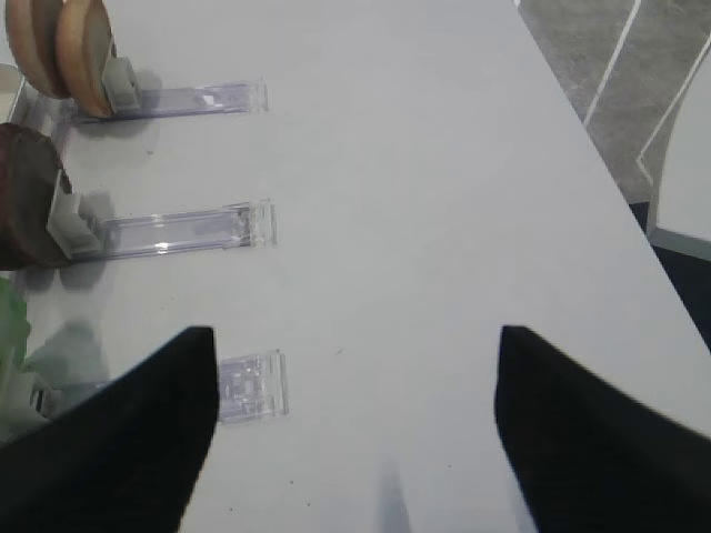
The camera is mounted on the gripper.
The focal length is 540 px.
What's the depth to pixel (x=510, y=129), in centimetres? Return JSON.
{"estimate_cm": 44.0}
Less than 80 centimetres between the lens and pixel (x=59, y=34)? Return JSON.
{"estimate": true}
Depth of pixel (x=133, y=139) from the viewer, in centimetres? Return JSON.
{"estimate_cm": 40.2}
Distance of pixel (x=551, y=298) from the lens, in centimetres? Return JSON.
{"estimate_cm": 34.8}
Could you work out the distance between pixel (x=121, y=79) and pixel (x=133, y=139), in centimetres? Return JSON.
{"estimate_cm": 4.2}
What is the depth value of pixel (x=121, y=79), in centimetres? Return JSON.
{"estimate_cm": 38.9}
